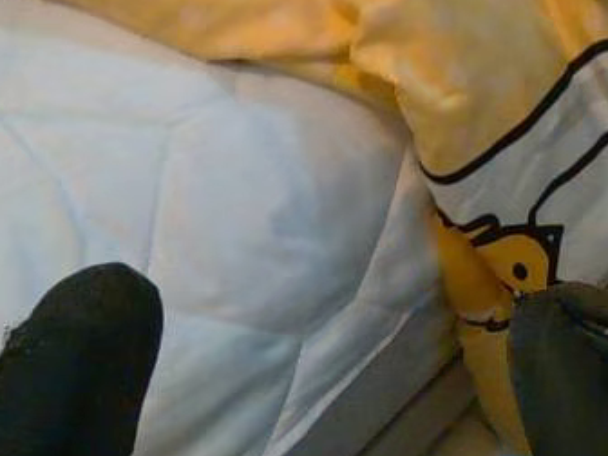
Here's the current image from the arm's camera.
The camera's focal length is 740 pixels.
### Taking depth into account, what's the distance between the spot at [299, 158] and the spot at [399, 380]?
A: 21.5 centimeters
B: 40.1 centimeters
A

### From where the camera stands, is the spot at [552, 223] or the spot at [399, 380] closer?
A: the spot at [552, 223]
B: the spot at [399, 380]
A

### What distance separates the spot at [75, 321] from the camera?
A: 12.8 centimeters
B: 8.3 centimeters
B

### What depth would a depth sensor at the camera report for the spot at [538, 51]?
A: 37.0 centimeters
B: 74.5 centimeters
A

